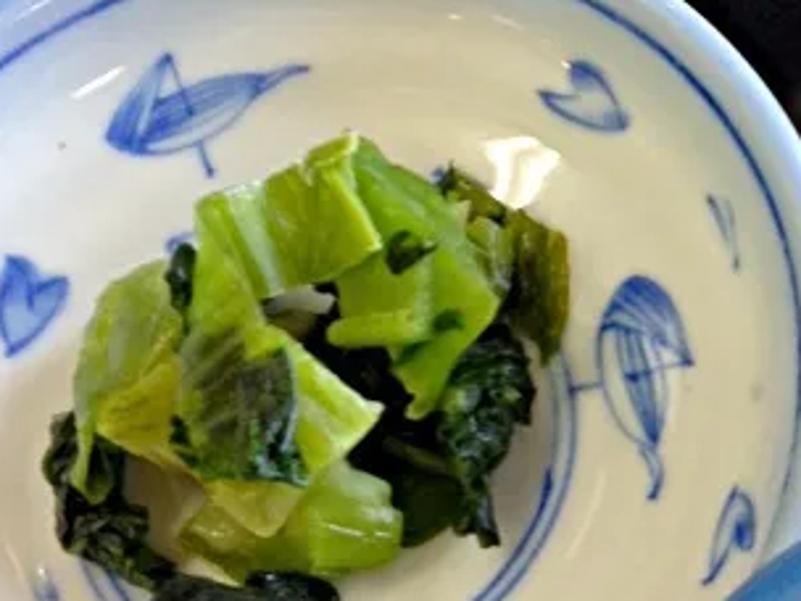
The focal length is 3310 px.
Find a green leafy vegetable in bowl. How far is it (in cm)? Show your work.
Location: (304, 388)
Edge pixels: (93, 562), (525, 214)
Size in pixels = √((525 - 93)² + (562 - 214)²) = 555 px
Actual size ≈ 6.2 cm
Depth = focal length · actual size / size in pixels = 3310 · 6.2 / 555 = 37.0 cm
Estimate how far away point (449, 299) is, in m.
0.372
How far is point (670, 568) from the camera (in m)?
0.368
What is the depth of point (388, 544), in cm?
37.1
